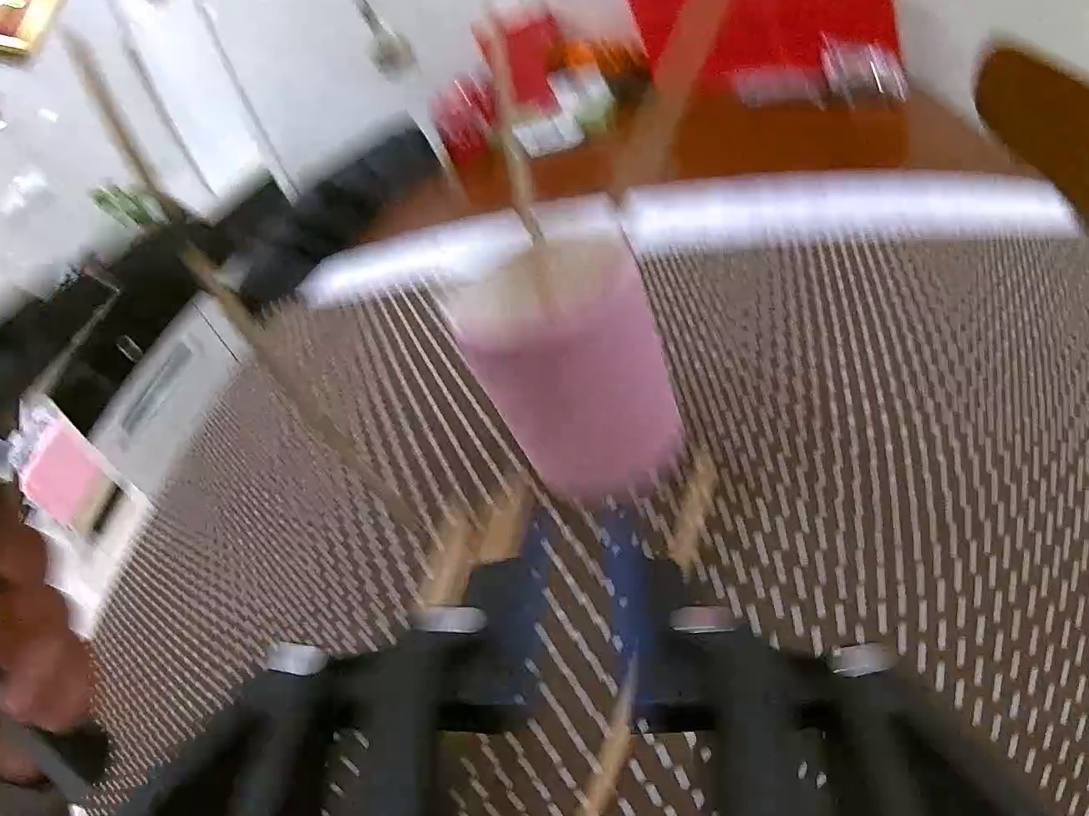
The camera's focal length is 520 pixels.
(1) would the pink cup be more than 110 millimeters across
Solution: no
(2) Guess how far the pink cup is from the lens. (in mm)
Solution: roughly 177 millimeters
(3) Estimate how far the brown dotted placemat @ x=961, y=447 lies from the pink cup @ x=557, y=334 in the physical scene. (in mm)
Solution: roughly 196 millimeters
